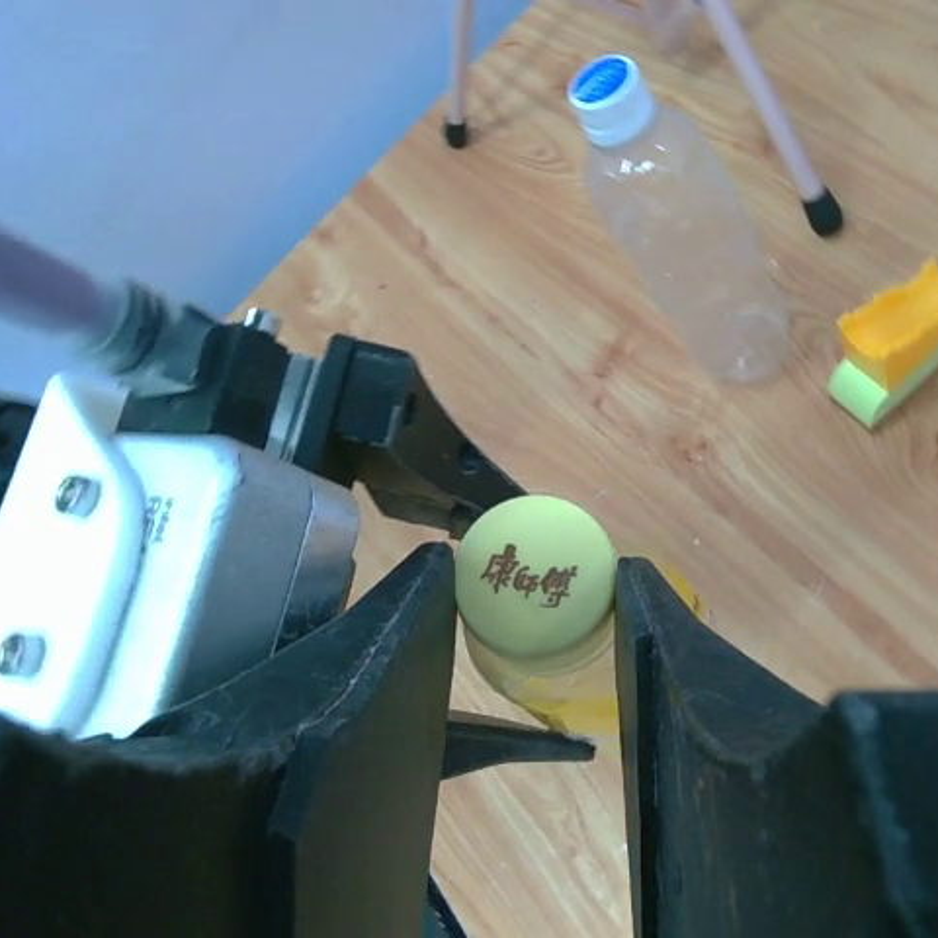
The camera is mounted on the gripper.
Input: After a quarter turn clockwise of the image, which of the orange-and-green block at pixel <913, 327> or the yellow cap at pixel <538, 555> lies closer to the left edge? Answer in JSON.
Output: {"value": "the yellow cap"}
Input: Which direction, right or left, should a viewer glance to move from the yellow cap at pixel <538, 555> over to the orange-and-green block at pixel <913, 327> in this picture? Answer in JSON.
Output: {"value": "right"}
Input: If a level laser beam moves upward across the image from its bottom, which of the orange-and-green block at pixel <913, 327> or the yellow cap at pixel <538, 555> does it cross first? Answer in JSON.
Output: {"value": "the yellow cap"}
Input: If depth is the z coordinate along the optical axis, pointing away from the lens, is the depth of the orange-and-green block at pixel <913, 327> higher than that of the yellow cap at pixel <538, 555>? Answer in JSON.
Output: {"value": "yes"}
Input: Which side of the orange-and-green block at pixel <913, 327>, left or right in the camera view, faces away from the yellow cap at pixel <538, 555>? Answer in JSON.
Output: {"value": "right"}
